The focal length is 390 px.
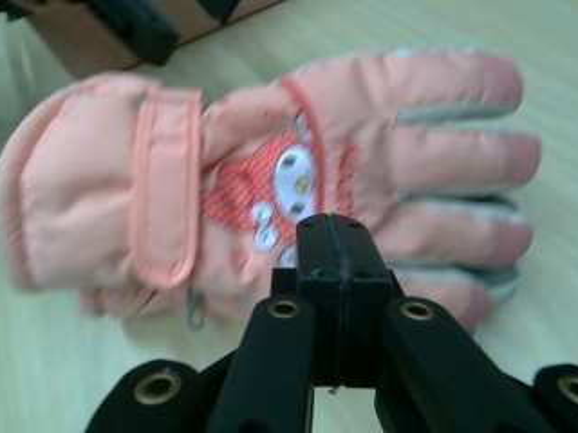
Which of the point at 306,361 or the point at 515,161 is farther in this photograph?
the point at 515,161

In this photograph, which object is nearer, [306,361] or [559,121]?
[306,361]

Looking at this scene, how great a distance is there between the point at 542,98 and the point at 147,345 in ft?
0.951

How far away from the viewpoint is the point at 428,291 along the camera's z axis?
0.473ft

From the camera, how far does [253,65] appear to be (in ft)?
1.067

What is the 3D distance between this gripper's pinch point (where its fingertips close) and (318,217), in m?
0.010

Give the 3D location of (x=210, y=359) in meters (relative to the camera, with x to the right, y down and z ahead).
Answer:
(-0.039, 0.071, 0.193)

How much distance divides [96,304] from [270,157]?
4.24 inches

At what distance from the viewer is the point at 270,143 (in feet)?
0.495

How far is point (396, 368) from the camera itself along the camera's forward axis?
6.9 centimetres

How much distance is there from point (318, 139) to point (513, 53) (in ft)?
0.764

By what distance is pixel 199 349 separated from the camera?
0.646 ft

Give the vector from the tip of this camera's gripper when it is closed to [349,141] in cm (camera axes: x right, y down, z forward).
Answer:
(1.4, -3.4, 3.4)

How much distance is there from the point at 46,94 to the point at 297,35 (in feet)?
0.759

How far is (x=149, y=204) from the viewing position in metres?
0.150

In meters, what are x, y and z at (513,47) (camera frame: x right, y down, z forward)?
(0.169, -0.127, 0.294)

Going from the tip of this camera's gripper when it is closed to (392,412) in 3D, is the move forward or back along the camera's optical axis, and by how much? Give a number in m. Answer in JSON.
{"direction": "back", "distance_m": 0.045}

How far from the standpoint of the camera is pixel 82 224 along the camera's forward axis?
15.1 centimetres

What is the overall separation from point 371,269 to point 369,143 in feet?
0.258

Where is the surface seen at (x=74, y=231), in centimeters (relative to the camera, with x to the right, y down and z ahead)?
(-8.3, 0.6, 15.1)

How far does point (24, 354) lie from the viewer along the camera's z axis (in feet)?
0.686

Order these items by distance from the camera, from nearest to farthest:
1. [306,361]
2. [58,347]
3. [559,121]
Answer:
1. [306,361]
2. [58,347]
3. [559,121]

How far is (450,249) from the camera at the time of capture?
0.147m

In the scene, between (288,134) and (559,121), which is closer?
(288,134)

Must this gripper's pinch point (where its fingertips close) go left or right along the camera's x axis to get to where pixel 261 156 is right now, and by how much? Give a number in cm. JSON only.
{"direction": "left", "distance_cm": 1.9}

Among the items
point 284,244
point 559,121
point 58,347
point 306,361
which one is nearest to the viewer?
point 306,361

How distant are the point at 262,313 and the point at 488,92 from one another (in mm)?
134
